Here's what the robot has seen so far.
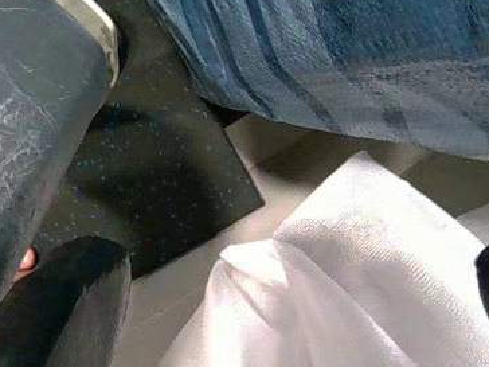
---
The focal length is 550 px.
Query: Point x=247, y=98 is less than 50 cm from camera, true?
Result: yep
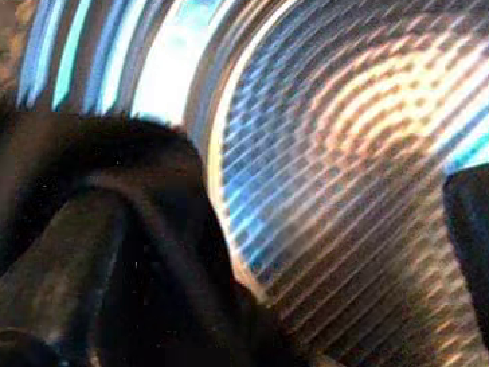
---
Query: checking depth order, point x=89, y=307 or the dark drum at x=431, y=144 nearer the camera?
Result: point x=89, y=307
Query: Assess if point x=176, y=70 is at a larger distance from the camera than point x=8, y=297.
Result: yep
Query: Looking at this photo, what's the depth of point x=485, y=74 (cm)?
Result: 36.3 cm
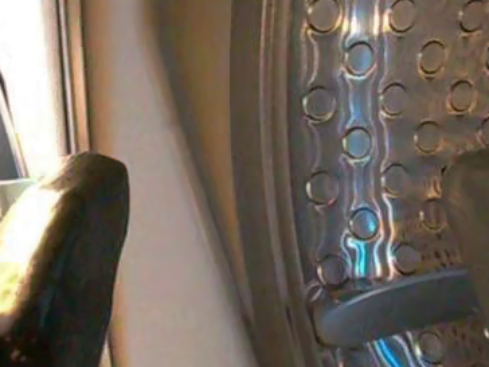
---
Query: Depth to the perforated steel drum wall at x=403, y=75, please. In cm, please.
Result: 40.5 cm
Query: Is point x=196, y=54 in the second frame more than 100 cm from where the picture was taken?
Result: nope
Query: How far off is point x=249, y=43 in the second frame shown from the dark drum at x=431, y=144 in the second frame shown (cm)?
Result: 15.4 cm
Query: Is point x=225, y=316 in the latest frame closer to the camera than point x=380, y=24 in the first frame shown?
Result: nope
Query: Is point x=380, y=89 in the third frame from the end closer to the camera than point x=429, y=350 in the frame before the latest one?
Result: yep
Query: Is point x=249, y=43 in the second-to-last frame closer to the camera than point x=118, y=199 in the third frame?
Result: nope
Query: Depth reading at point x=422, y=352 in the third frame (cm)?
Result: 37.3 cm
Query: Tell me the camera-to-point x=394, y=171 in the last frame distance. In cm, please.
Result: 39.9 cm
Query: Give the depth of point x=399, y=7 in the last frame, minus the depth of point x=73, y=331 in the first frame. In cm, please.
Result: 31.8 cm
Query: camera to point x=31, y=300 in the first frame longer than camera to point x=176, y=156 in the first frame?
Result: nope
